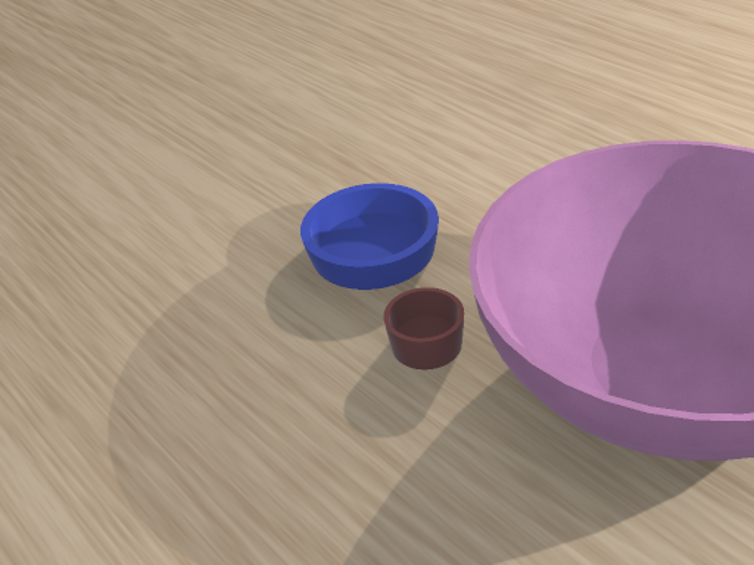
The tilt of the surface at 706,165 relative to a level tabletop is 81 degrees.
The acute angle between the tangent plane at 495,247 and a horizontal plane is 74 degrees.
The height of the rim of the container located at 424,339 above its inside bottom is 0.014 meters.
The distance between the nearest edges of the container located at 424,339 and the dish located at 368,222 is 0.025 meters.
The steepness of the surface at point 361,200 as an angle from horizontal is 80 degrees.
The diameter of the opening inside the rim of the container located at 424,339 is 0.031 meters.
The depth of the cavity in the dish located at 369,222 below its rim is 0.015 meters.
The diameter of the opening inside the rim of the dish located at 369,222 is 0.060 meters.
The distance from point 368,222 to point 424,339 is 0.114 meters.
